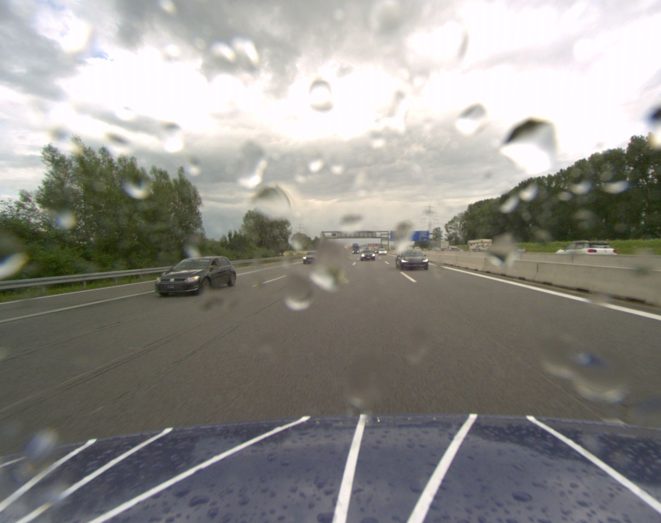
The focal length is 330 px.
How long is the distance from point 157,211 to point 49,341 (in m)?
21.1

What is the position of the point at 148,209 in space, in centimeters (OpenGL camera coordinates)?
(-1347, 397, -2612)

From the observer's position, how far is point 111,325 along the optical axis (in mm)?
8561

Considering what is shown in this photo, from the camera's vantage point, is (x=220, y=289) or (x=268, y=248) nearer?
(x=220, y=289)

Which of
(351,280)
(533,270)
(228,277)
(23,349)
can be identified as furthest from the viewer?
(351,280)

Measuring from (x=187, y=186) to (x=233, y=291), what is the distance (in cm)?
1921

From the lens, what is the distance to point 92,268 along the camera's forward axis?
20.4m

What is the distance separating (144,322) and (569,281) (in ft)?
42.4

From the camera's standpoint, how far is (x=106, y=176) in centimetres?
2237

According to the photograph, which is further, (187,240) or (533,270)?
(187,240)

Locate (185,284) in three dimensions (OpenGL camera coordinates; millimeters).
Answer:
(-5168, -819, -12546)

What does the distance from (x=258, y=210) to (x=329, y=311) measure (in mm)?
52362

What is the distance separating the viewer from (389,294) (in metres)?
11.5

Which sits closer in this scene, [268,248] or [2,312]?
[2,312]

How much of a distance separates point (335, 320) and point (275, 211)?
54326mm

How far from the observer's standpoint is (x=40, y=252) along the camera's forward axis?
1838cm

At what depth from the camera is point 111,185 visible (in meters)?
24.7

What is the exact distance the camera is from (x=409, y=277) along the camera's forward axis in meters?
17.3

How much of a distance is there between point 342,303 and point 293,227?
170 feet

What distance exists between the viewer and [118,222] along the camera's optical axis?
23.4 metres

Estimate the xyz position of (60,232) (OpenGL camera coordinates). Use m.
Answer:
(-15.86, 1.75, -21.25)

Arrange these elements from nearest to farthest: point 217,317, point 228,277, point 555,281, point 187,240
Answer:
point 217,317 < point 555,281 < point 228,277 < point 187,240

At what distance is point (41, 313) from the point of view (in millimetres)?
11141
